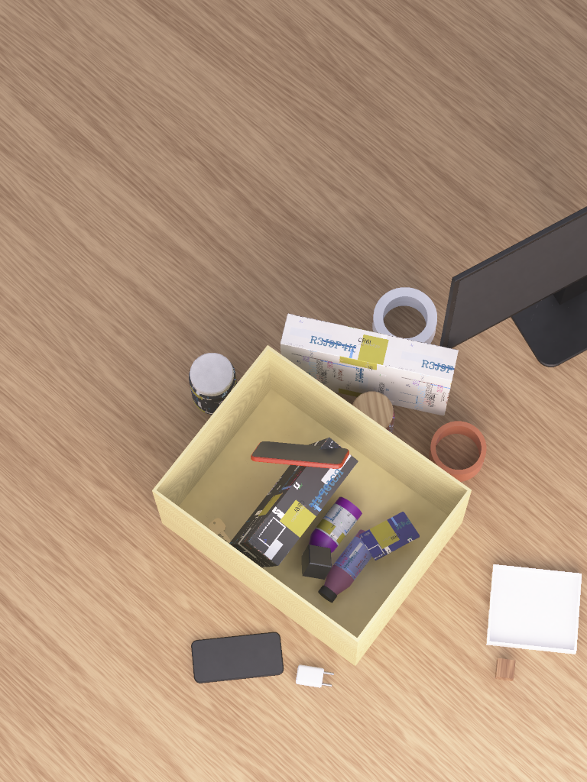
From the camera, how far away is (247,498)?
11.078ft

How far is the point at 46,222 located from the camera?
3.531 m

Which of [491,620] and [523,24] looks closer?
[491,620]

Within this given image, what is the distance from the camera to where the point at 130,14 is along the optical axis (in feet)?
11.970

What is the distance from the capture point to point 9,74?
11.864 feet

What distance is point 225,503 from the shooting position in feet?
11.070

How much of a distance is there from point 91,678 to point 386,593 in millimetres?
503

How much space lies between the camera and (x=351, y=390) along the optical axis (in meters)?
3.402

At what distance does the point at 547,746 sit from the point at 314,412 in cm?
66.6

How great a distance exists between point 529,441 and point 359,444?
0.960ft

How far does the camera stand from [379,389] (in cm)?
336.2

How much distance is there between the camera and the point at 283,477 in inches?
131.18

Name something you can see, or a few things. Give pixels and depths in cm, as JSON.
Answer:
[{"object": "card", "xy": [389, 535], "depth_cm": 330.8}, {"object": "phone", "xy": [299, 455], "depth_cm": 319.3}]

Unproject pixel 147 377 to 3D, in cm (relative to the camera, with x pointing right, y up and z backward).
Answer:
(-25.0, 2.3, -344.4)

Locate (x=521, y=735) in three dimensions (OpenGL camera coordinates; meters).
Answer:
(0.368, -0.557, -3.258)

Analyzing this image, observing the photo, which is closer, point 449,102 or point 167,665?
point 167,665

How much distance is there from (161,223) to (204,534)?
2.069 ft
